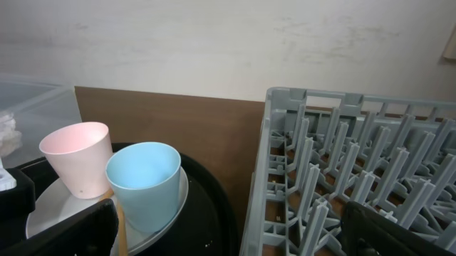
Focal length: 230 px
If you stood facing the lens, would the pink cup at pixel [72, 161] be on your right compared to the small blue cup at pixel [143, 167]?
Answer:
Yes
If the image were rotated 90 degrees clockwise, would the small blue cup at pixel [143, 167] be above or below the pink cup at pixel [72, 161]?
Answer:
Below
